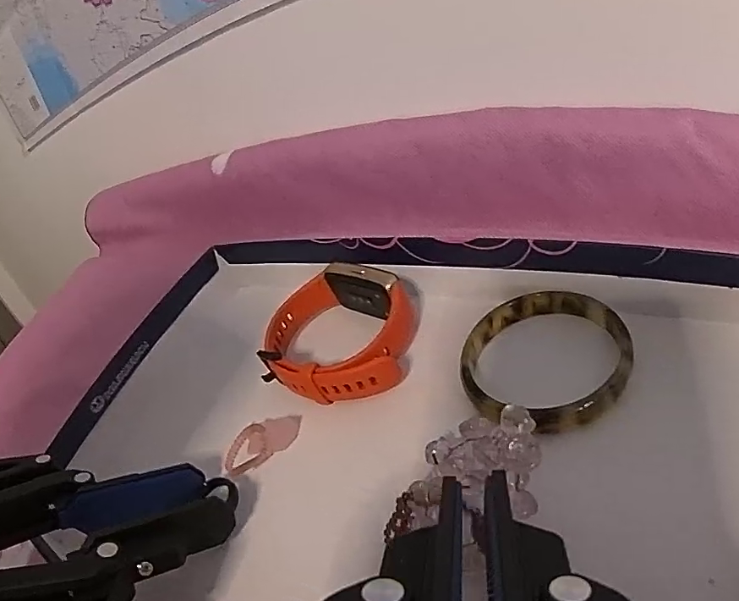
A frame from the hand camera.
In terms of distance to the camera, which is greater: point <728, 576> or point <615, 41>?
a. point <615, 41> b. point <728, 576>
a. point <615, 41>
How far away does point <433, 365> sit from the point where this was shot?
a. 9.6 centimetres b. 19.8 centimetres
b. 19.8 centimetres
For this image, determine the depth of point <416, 27>.
a. 26.0 centimetres b. 44.0 centimetres c. 74.4 centimetres d. 15.4 centimetres
a. 26.0 centimetres
From the camera, how far is point <344, 433>?
a. 30.4 centimetres b. 18.9 centimetres
b. 18.9 centimetres
Camera distance of point <251, 505>?
a. 18.1 centimetres b. 9.2 centimetres
a. 18.1 centimetres
How much distance separates the camera from point <106, 567>?
a. 11.9 centimetres b. 7.4 centimetres
a. 11.9 centimetres
Distance from point <615, 41> to point <728, 576>?
a. 46.0 centimetres b. 23.0 centimetres
b. 23.0 centimetres
Estimate the real-world distance between point <106, 567> and point <433, 365>.
a. 33.8 centimetres b. 13.7 centimetres c. 21.5 centimetres d. 8.8 centimetres
b. 13.7 centimetres
